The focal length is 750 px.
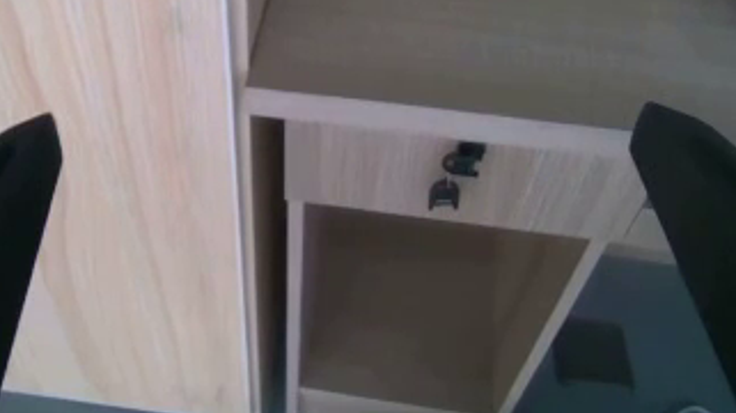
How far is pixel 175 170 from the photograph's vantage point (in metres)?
0.633

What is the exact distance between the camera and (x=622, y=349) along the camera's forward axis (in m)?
1.230

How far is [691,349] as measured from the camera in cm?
125.7

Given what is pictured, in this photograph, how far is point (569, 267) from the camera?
775 millimetres

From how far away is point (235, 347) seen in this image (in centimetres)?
87.3

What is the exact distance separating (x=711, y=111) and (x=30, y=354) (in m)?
0.810

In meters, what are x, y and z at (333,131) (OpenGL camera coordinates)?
(-0.029, 0.059, -0.601)

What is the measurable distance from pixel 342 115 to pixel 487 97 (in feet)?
0.360

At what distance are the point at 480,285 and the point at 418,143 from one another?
23.85 inches

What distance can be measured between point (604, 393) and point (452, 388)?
10.80 inches

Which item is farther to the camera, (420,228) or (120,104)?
(420,228)

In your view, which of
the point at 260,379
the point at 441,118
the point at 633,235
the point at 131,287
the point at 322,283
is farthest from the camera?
the point at 322,283

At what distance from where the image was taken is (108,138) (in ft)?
1.987

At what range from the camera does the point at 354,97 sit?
22.17 inches

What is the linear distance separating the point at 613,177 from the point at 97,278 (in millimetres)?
518

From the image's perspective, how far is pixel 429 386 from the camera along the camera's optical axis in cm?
107.2

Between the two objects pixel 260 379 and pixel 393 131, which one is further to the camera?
pixel 260 379

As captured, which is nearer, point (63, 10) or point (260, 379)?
point (63, 10)

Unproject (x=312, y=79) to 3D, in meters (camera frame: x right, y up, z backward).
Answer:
(-0.043, 0.097, -0.572)

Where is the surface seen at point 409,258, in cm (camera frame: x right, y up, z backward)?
(6.0, -8.2, -118.3)

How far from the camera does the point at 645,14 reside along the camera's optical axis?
65.4cm

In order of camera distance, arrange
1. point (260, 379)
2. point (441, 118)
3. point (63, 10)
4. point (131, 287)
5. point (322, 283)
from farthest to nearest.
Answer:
point (322, 283) → point (260, 379) → point (131, 287) → point (441, 118) → point (63, 10)

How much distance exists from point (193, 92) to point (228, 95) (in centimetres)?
2.7
